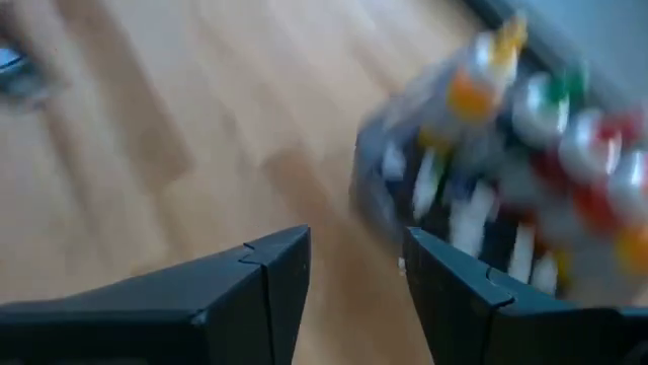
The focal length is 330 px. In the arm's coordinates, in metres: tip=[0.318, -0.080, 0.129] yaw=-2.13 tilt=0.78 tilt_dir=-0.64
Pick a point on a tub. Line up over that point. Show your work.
Tub: pixel (486, 203)
Going straight down, the gripper lands at: (328, 287)
Gap right in the picture ≈ 0.122 m
Gap up in the picture ≈ 0.062 m
Picture right, in the arm's axes = (cos(yaw), sin(yaw)) = (cos(-2.13), sin(-2.13)) = (-0.531, -0.848)
Picture up, in the arm's axes = (-sin(yaw), cos(yaw)) = (0.848, -0.531)
Move = gap right * picture right + gap up * picture up = 0.122 * (-0.531, -0.848) + 0.062 * (0.848, -0.531) = (-0.012, -0.136) m
Goal = tip + move = (0.318, -0.080) + (-0.012, -0.136) = (0.306, -0.216) m
Distance to move = sqrt((-0.012)^2 + (-0.136)^2) = 0.137 m
Lined up before the move (within 0.02 m)? 0.137 >= 0.02, so no
